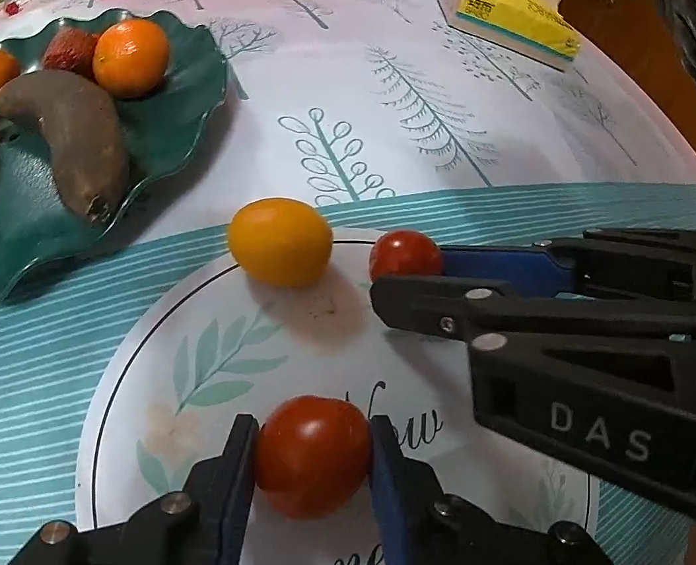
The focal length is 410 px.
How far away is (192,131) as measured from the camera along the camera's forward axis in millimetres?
152

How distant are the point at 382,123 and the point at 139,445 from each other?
0.195 meters

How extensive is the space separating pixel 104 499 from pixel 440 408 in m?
0.120

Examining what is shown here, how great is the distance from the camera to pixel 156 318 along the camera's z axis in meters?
0.132

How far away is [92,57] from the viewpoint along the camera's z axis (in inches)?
6.33

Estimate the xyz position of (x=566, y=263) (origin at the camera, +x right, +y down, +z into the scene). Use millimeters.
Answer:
(74, -8, 124)

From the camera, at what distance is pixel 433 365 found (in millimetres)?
147

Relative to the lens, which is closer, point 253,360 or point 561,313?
point 561,313

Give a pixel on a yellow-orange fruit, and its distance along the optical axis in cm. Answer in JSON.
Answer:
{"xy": [280, 240], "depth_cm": 12.9}

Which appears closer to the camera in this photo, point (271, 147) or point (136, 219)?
point (136, 219)

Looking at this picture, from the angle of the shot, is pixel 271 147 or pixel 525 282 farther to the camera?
pixel 271 147

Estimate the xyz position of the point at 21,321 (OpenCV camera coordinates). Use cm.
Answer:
(-12.4, 1.2, 11.8)

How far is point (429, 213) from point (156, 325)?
12.8 cm

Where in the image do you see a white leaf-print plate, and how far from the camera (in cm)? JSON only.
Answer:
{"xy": [176, 380], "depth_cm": 12.3}

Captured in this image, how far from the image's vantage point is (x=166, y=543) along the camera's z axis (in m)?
0.058

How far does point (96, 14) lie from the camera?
252 millimetres

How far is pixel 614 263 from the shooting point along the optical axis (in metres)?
0.115

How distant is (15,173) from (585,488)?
29.8 cm

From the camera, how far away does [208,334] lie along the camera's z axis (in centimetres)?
13.4
